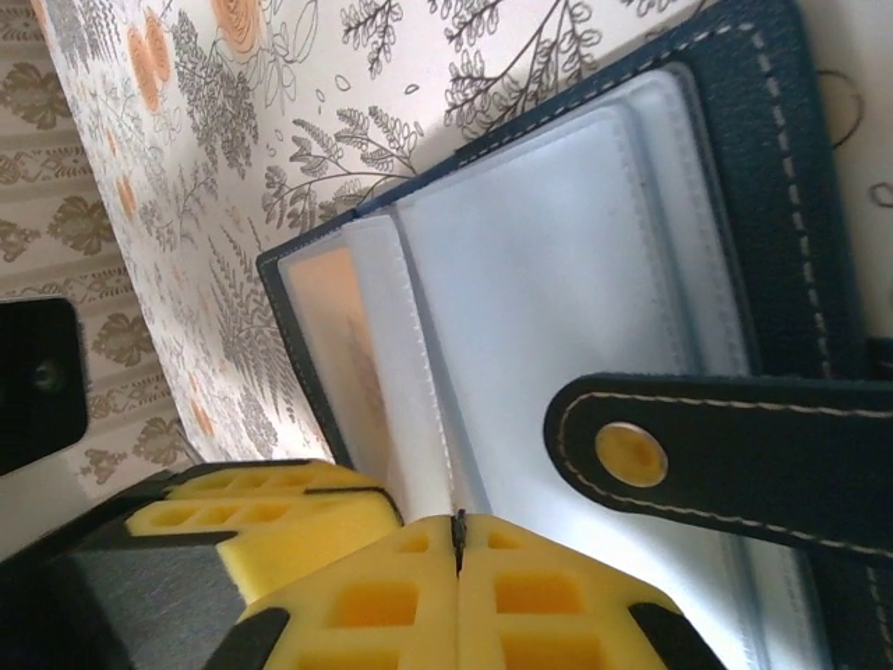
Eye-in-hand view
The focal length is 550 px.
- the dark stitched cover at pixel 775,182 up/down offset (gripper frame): 6.1 cm up
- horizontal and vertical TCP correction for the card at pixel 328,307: 3.5 cm to the left and 1.3 cm up
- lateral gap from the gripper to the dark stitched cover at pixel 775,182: 3.6 cm to the right
